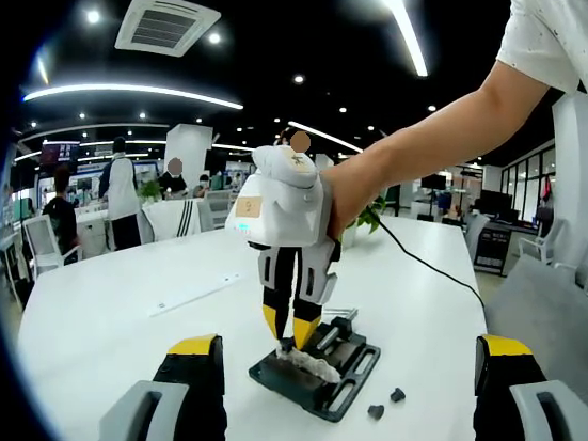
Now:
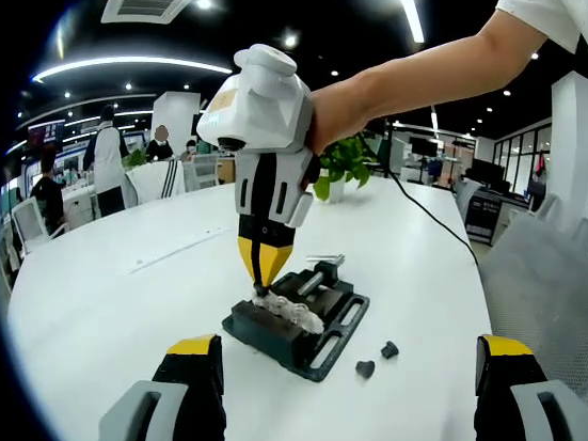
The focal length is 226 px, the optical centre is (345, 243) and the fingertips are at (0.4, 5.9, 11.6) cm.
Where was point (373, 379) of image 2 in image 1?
[383, 420]
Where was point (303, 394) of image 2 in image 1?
[322, 433]
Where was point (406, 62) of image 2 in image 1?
[414, 132]
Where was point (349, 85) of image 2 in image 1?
[364, 165]
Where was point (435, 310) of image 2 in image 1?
[441, 357]
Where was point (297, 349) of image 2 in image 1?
[317, 396]
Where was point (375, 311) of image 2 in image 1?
[385, 360]
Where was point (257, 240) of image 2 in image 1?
[282, 310]
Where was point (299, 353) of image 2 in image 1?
[319, 400]
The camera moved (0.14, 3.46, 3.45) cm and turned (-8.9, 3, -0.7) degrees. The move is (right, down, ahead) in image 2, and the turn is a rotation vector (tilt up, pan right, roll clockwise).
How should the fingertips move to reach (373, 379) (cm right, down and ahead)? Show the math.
Same point in image 1: (383, 420)
Lens distortion: too large to triangulate
Depth ≈ 19.3 cm
Right of the camera ≈ 2.8 cm
Down from the camera ≈ 13.5 cm
Offset = (right, down, depth) - fingertips = (2.8, 13.5, 19.3) - (0.4, 5.9, 11.6) = (2.4, 7.6, 7.7) cm
Between the fingers? no
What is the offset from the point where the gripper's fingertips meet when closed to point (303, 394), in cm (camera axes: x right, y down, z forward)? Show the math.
Same point in image 1: (322, 433)
Lens distortion: too large to triangulate
Depth ≈ 16.9 cm
Right of the camera ≈ -3.8 cm
Down from the camera ≈ 13.7 cm
Offset = (right, down, depth) - fingertips = (-3.8, 13.7, 16.9) - (0.4, 5.9, 11.6) = (-4.2, 7.8, 5.3) cm
Between the fingers? no
